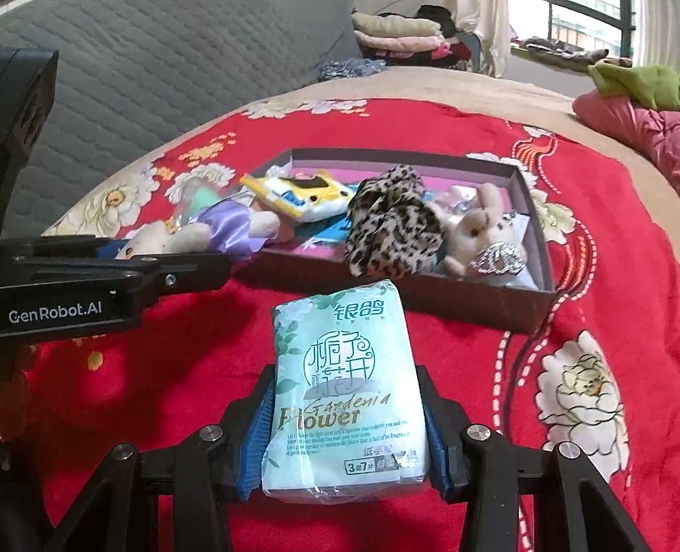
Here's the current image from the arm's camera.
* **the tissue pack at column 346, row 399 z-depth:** 9.1 cm.
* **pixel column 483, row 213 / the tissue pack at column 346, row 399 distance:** 13.3 cm.
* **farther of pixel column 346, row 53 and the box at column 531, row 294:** Pixel column 346, row 53.
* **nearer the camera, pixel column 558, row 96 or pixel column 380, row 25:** Pixel column 558, row 96.
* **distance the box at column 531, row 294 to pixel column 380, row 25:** 188.7 cm.
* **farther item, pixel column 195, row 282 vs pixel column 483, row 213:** Pixel column 483, row 213.
